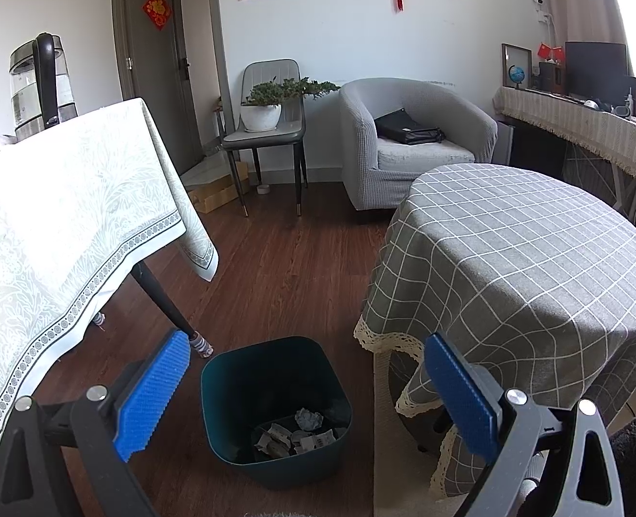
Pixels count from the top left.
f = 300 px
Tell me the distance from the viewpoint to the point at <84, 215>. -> Approximately 34 centimetres
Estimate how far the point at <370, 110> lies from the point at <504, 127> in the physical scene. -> Approximately 84 centimetres
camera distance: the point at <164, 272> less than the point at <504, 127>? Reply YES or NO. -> YES
